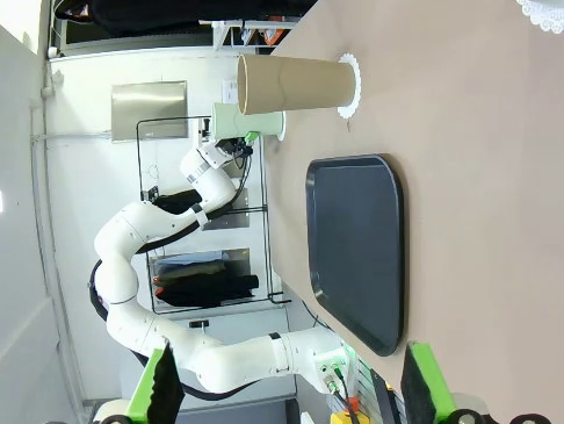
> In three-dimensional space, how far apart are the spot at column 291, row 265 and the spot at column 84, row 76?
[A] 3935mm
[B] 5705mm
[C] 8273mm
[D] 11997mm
A
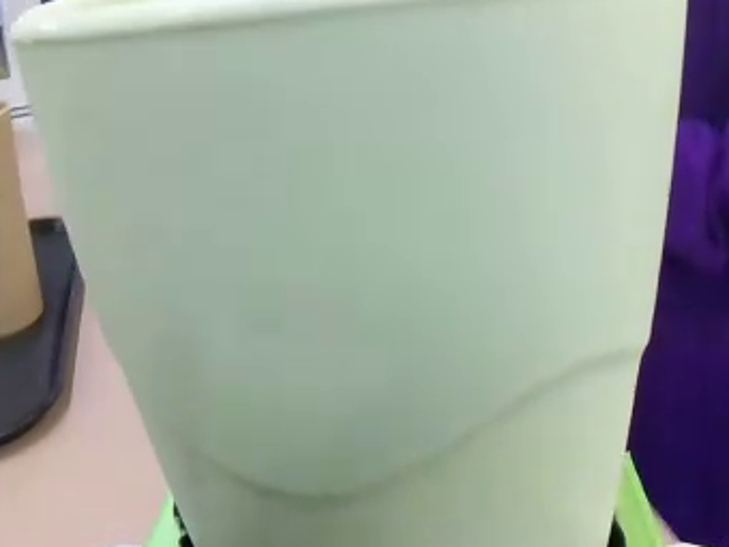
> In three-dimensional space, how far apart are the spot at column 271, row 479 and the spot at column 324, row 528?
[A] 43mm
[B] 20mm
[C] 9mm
C
